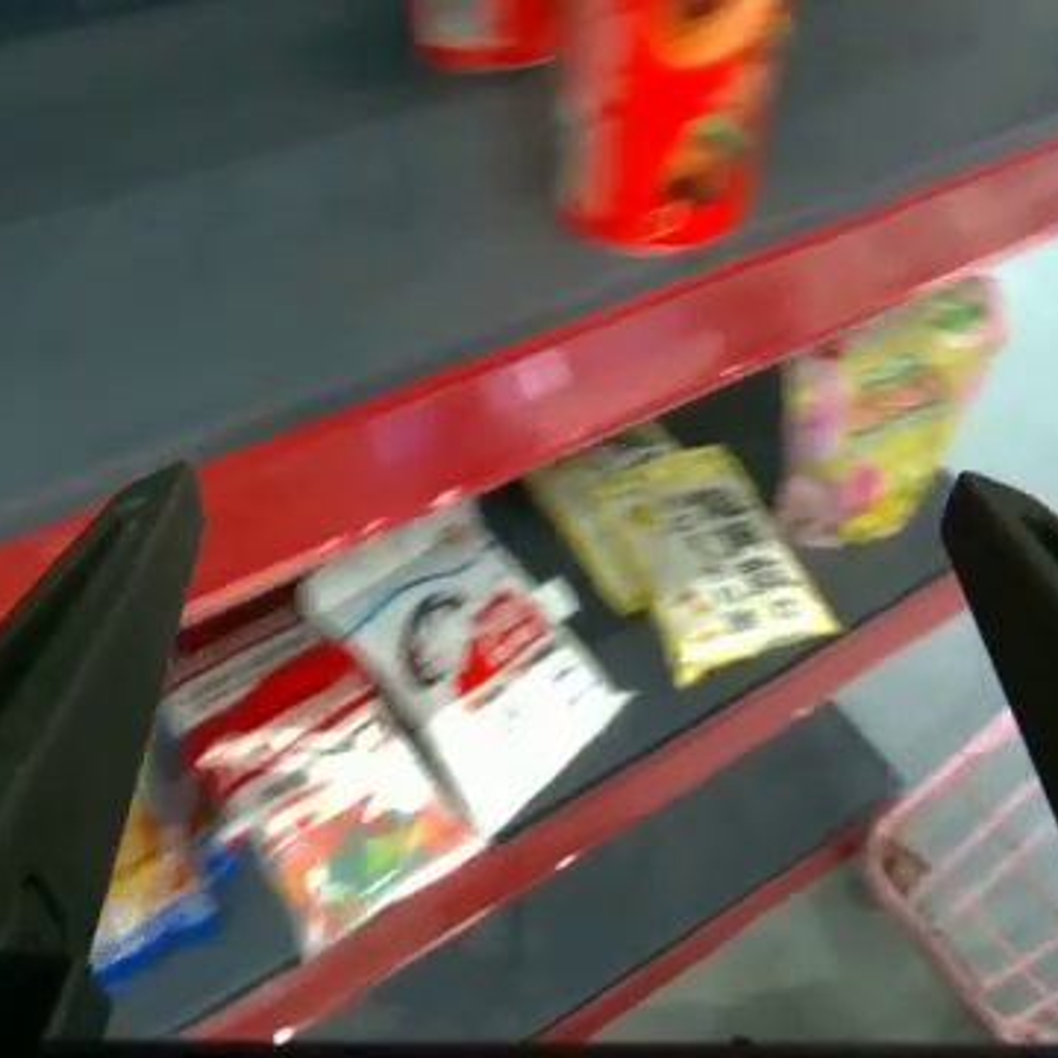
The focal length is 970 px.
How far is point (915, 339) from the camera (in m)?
0.689
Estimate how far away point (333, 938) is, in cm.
59.1
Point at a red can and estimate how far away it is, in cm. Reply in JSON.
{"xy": [668, 63], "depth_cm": 27.4}
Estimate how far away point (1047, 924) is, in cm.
107.7
